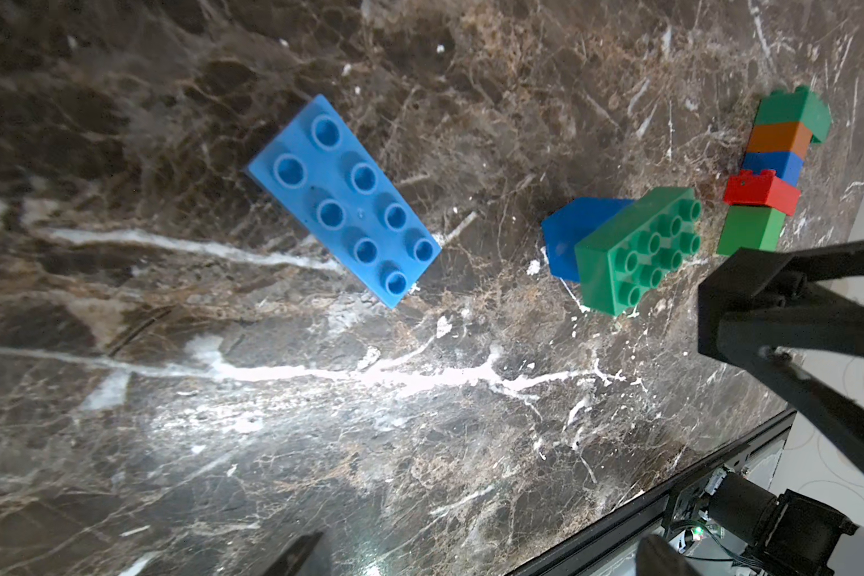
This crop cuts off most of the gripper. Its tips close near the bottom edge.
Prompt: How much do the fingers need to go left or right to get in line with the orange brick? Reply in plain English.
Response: 23.4 cm to the right, approximately.

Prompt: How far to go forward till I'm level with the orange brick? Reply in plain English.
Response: Looks like 26.4 cm.

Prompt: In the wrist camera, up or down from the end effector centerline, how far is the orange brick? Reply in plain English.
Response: You need 8.8 cm up.

